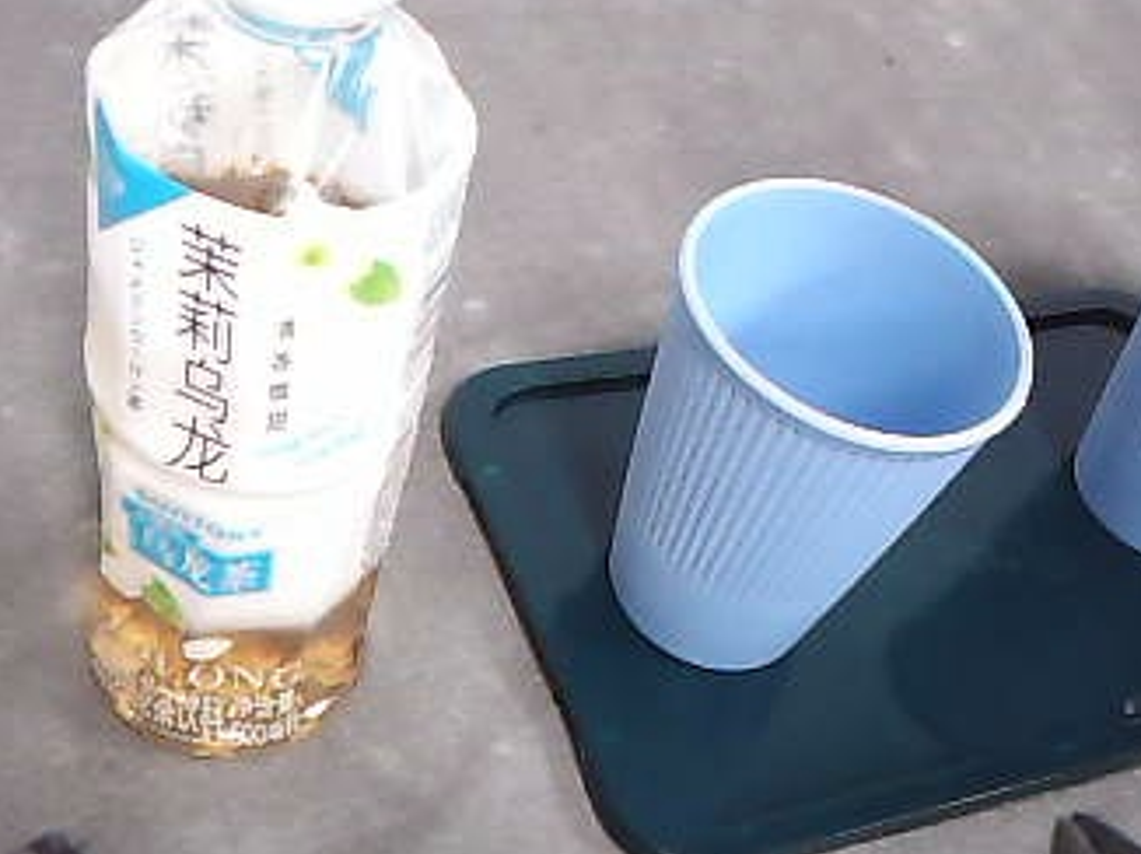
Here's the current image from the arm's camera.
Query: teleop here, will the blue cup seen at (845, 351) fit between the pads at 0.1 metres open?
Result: yes
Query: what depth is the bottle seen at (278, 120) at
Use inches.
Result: I'd say 9.5 inches.
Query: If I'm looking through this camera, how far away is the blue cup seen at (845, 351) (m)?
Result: Around 0.399 metres.
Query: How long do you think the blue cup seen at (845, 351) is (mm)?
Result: 119 millimetres.
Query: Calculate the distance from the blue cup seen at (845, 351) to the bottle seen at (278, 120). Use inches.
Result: ~7.7 inches
